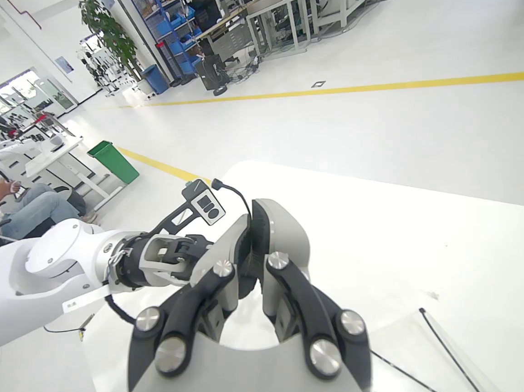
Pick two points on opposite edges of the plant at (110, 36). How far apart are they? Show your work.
Actual size ≈ 53.5 cm
Edge pixels: (103, 43), (122, 27)
Size in the image = √((122 − 103)² + (43 − 27)²) = 25 px
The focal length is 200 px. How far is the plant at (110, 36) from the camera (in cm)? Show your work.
Depth = focal length × actual size ÷ size in the image = 200 × 53.5 ÷ 25 = 428.0 cm
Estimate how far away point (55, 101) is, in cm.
488.5
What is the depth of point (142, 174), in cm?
253.4
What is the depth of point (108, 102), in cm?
523.7
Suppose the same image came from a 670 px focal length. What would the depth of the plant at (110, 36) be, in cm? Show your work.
Depth = focal length × actual size ÷ size in the image = 670 × 53.5 ÷ 25 = 1433.8 cm
